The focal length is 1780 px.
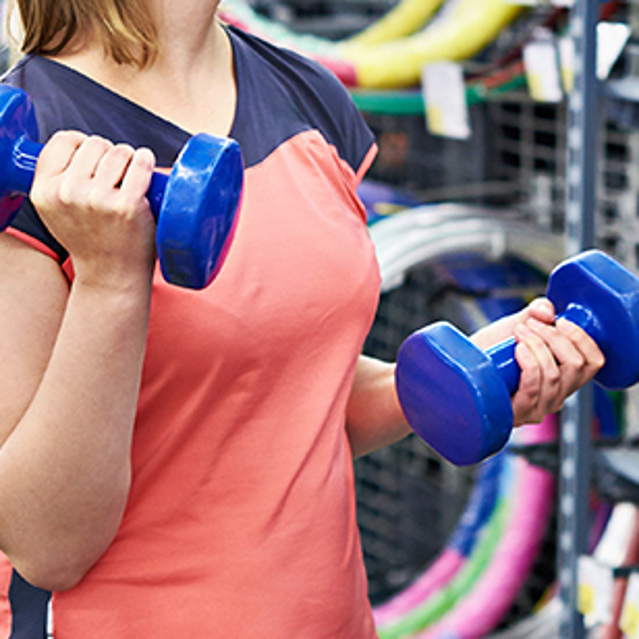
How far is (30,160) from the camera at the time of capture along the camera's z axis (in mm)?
1260

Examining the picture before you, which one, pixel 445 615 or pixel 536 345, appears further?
pixel 445 615

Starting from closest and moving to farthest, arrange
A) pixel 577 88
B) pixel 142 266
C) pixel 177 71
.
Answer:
1. pixel 142 266
2. pixel 177 71
3. pixel 577 88

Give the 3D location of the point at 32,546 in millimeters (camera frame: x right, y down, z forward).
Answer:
(-221, 174, 1367)

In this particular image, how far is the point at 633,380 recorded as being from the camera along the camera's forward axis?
1523mm

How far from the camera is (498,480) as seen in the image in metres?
3.43

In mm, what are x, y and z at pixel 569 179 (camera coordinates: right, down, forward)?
(361, -203, 2582)

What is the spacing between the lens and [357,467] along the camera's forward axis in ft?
13.6

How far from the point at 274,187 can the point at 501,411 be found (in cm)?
26

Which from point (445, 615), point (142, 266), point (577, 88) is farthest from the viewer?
point (445, 615)

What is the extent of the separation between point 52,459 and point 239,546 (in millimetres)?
208

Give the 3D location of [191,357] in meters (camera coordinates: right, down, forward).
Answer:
(-0.10, 0.03, 1.40)

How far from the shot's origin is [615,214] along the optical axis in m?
3.81

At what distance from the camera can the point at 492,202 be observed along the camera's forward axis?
414 centimetres

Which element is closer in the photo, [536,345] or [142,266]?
[142,266]

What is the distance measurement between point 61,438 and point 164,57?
0.36 meters

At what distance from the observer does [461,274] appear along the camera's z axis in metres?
3.29

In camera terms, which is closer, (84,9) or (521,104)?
(84,9)

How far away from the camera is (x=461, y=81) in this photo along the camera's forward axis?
319 centimetres

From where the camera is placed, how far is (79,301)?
1.26 meters

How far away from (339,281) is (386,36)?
2269mm

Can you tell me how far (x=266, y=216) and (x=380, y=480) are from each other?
2679 millimetres

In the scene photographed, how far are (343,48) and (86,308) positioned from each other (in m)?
2.27
